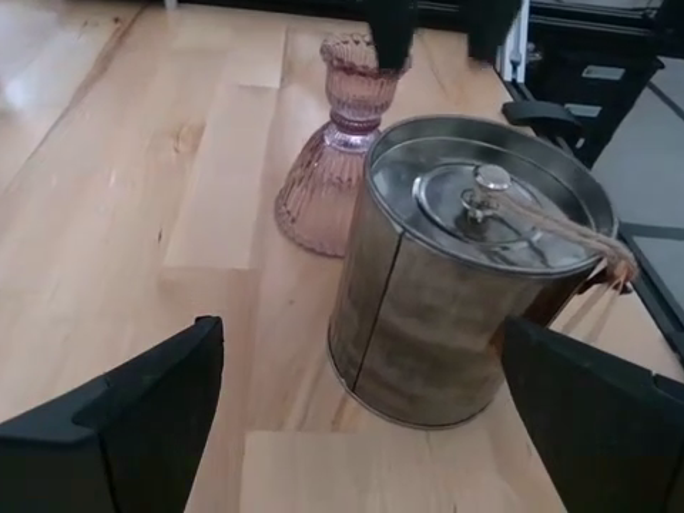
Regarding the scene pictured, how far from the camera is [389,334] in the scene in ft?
0.49

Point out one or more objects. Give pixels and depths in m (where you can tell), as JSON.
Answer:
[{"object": "ribbed silver tin", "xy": [465, 271], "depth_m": 0.121}, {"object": "pink glass candle stick holder", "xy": [337, 157]}]

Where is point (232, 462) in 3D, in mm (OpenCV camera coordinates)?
(-38, 72, 159)

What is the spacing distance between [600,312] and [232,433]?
185 mm

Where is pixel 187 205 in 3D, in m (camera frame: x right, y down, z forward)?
(-0.084, -0.027, 0.247)

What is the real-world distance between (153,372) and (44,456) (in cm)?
2.7

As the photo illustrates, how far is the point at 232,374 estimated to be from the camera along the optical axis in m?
0.18

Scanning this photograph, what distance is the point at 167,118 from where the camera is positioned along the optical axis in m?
0.30

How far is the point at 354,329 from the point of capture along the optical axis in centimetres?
16.5

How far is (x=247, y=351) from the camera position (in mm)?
190

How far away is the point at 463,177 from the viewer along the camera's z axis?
0.14m

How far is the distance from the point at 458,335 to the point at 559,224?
1.66 inches

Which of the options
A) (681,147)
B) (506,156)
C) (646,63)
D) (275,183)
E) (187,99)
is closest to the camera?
(506,156)

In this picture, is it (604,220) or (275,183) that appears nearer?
(604,220)

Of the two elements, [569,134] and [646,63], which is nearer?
[569,134]

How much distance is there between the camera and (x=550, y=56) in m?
0.51

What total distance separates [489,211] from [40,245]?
0.666 feet

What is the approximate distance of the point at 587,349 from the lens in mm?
88
